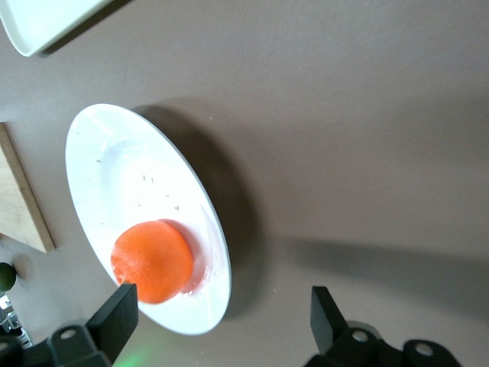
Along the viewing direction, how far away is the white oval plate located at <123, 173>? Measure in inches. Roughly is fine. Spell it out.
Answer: twelve inches
